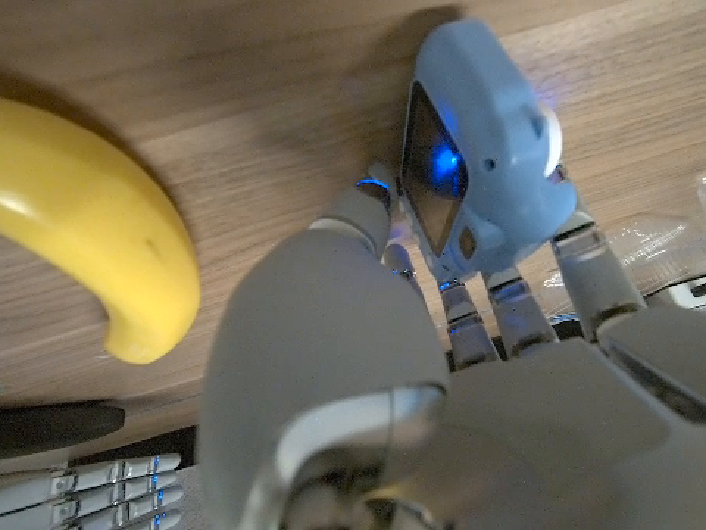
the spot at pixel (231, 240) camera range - 17.7 centimetres
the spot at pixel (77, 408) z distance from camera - 36.4 centimetres
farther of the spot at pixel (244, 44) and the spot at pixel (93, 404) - The spot at pixel (93, 404)
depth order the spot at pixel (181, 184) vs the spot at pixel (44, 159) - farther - The spot at pixel (181, 184)
